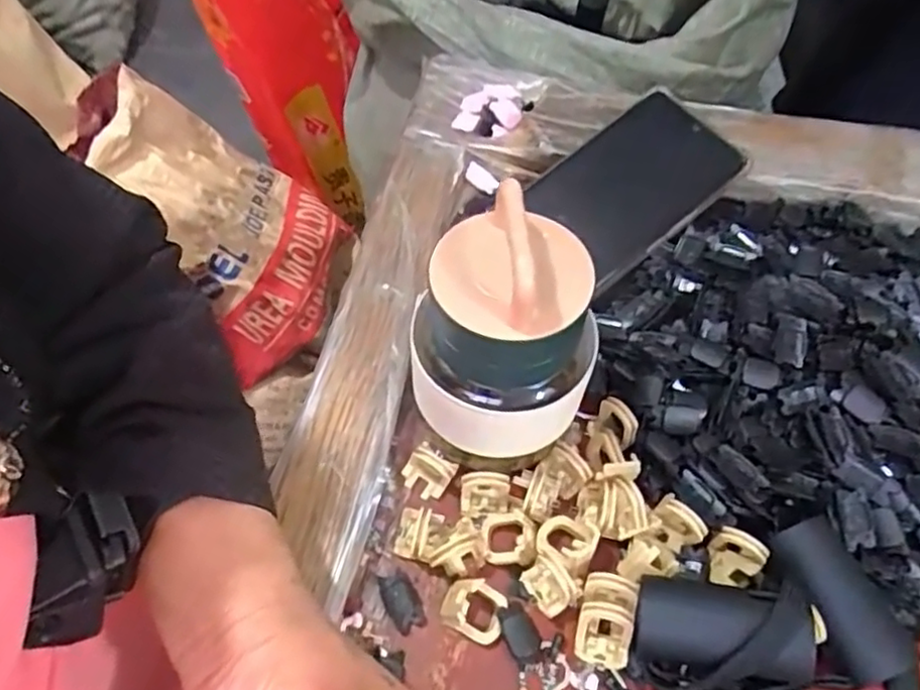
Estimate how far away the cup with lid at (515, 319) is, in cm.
26.5
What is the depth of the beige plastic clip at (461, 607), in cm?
27.6
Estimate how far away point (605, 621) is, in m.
0.262
